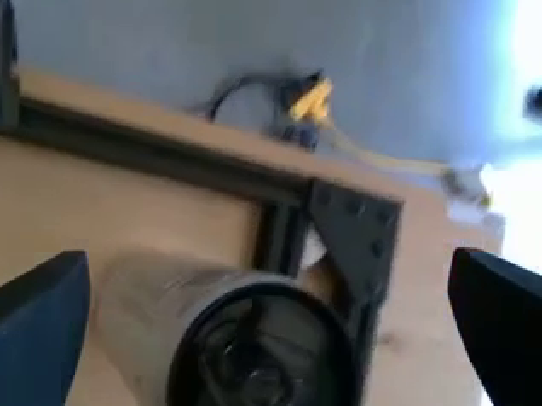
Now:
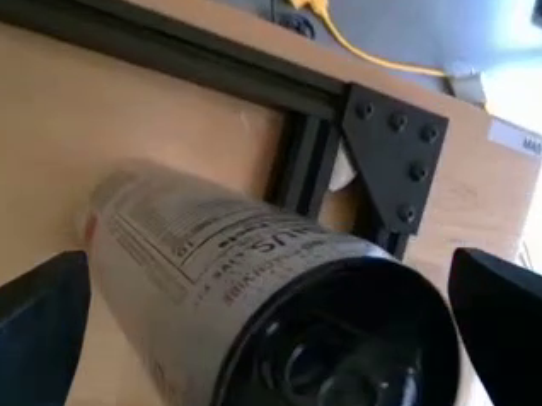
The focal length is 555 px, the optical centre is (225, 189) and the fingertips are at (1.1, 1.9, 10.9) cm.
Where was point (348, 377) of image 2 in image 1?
[269, 372]
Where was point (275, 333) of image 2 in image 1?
[215, 337]
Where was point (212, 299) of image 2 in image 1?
[169, 318]
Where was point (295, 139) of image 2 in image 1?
[270, 224]
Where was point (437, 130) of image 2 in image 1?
[392, 212]
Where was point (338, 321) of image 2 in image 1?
[263, 331]
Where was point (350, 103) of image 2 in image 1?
[314, 193]
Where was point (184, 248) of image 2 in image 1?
[164, 294]
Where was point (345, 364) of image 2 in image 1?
[266, 362]
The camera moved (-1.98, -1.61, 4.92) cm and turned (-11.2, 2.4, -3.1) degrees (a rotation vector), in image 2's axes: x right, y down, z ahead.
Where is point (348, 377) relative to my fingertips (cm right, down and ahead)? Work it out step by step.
Match in image 1: (269, 372)
Lens distortion: small
Without the rotation = (269, 372) rotated by (11.2, -2.4, 3.1) degrees = (238, 259)
Disparity in y = 259 − 377 = -118 px
Pixels from centre = 259 − 189 = 70 px
Depth = (focal length × move down − pixels from centre × move ahead) / disparity = (555 × (-1.61) − 70 × 4.92) / (-118) = (-893.55 − 344.4) / (-118) = -1237.95 / (-118) = 10.5 cm
Right of the camera = (x − centre x) × depth / focal length = (348 − 225) × 10.5 / 555 = 2.3 cm
Down from the camera = (y − centre y) × depth / focal length = (377 − 189) × 10.5 / 555 = 3.6 cm
Offset = (right, down, depth) − fingertips = (2.3, 3.6, 10.5) − (1.1, 1.9, 10.9) = (1.2, 1.7, -0.4) cm
Between the fingers? maybe
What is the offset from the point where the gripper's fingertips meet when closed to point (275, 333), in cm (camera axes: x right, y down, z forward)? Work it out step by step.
Match in image 1: (215, 337)
Lens distortion: small
Without the rotation = (215, 337) rotated by (11.2, -2.4, 3.1) degrees = (187, 224)
Disparity in y = 224 − 333 = -109 px
Pixels from centre = 224 − 189 = 35 px
Depth = (focal length × move down − pixels from centre × move ahead) / disparity = (555 × (-1.61) − 35 × 4.92) / (-109) = (-893.55 − 172.2) / (-109) = -1065.75 / (-109) = 9.8 cm
Right of the camera = (x − centre x) × depth / focal length = (275 − 225) × 9.8 / 555 = 0.9 cm
Down from the camera = (y − centre y) × depth / focal length = (333 − 189) × 9.8 / 555 = 2.5 cm
Offset = (right, down, depth) − fingertips = (0.9, 2.5, 9.8) − (1.1, 1.9, 10.9) = (-0.2, 0.6, -1.1) cm
Between the fingers? yes
